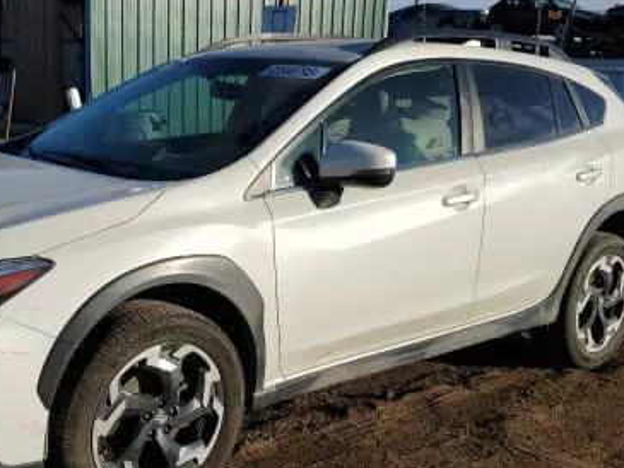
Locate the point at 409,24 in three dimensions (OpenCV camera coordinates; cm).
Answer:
(350, -761, 3399)

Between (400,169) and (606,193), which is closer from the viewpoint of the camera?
(400,169)

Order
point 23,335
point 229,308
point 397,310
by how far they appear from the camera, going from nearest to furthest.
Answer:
1. point 23,335
2. point 229,308
3. point 397,310

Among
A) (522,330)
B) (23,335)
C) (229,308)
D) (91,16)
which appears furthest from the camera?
(91,16)

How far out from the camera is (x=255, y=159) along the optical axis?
3409 mm

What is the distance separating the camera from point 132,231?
9.75ft

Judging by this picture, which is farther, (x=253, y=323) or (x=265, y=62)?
(x=265, y=62)

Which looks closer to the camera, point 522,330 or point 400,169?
point 400,169

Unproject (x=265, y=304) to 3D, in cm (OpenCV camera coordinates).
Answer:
(-17, 26, 331)

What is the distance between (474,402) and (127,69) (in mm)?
14161

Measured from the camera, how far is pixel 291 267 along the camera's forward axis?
3377mm

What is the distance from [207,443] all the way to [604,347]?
282 centimetres

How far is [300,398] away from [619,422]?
1.51 meters

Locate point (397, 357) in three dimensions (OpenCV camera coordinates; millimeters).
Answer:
(367, 536, 3938)

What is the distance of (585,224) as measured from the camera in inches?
190

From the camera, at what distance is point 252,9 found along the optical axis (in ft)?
64.7

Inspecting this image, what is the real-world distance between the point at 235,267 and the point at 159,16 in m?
15.5

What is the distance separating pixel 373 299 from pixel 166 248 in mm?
1041

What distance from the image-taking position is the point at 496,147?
4428 mm

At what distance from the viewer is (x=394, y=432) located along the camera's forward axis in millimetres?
4081

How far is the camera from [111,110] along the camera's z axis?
4.29 metres

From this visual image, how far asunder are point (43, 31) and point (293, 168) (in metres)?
17.1

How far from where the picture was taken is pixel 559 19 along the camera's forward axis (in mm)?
27916
